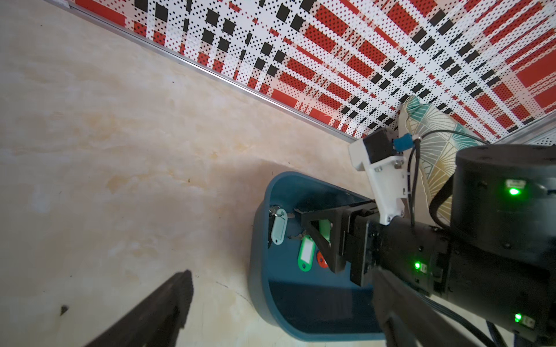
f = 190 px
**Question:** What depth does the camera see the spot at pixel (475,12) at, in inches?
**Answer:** Roughly 14.2 inches

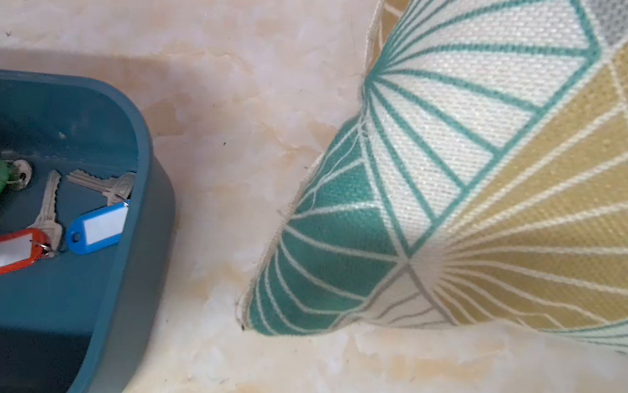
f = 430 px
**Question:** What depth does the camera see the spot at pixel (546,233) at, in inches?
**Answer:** Roughly 5.0 inches

